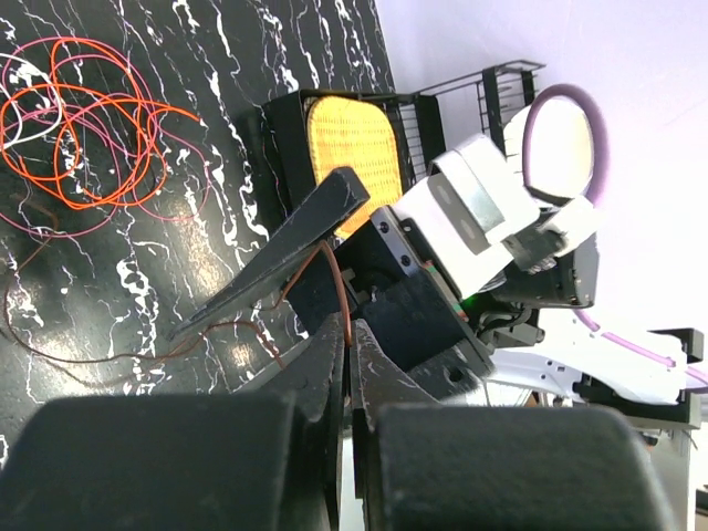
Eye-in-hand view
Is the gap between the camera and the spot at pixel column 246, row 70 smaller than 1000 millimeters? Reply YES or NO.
YES

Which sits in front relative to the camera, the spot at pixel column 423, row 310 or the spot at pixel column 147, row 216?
the spot at pixel column 423, row 310

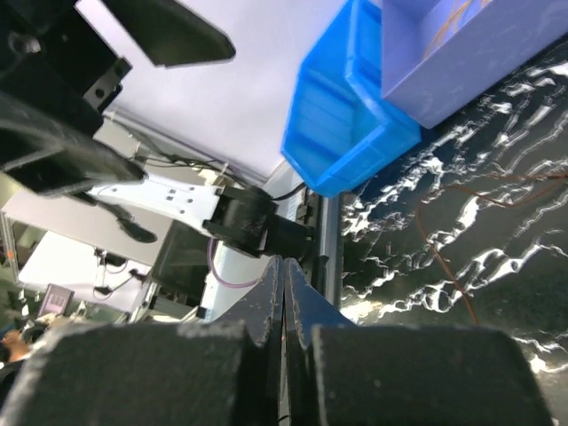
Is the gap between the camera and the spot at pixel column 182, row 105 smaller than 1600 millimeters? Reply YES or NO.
YES

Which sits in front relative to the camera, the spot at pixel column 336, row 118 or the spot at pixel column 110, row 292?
the spot at pixel column 336, row 118

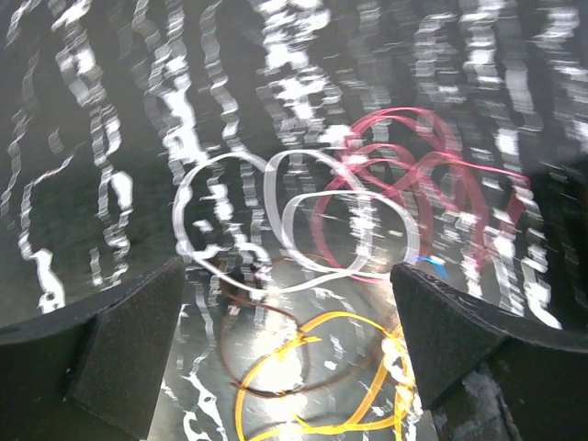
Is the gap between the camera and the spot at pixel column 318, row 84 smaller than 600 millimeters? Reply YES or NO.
YES

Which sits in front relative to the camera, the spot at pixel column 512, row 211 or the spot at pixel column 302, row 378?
the spot at pixel column 302, row 378

